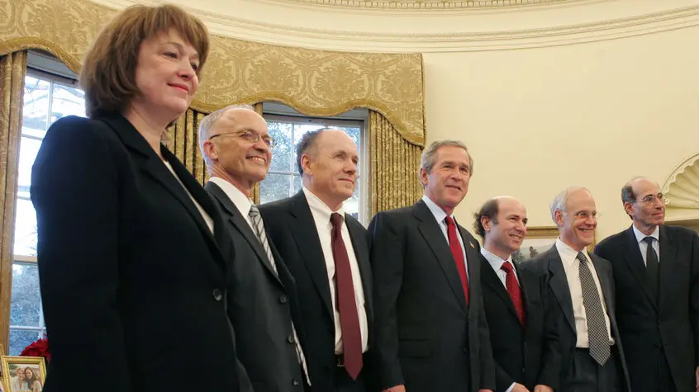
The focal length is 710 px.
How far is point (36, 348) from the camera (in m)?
3.375
